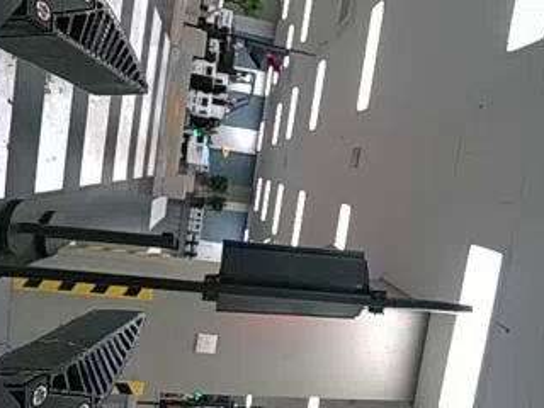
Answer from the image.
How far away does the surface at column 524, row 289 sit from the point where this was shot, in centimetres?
185.5 cm
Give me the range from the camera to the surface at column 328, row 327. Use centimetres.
252.8 cm
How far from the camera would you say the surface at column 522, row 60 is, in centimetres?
204.3 cm
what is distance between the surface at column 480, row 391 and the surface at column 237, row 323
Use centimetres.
149.6 cm
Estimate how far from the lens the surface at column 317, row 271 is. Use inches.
66.5 in
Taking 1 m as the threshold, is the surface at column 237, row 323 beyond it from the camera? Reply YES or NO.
YES
